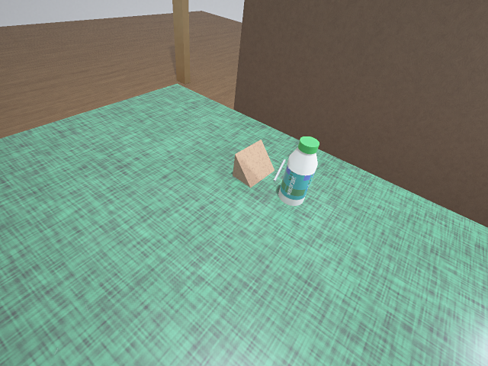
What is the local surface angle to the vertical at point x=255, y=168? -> 42 degrees
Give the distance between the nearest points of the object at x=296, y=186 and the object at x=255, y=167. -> 4.2 cm
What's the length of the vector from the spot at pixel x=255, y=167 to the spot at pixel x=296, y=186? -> 10.0 cm
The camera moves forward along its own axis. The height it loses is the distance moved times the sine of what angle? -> 42 degrees
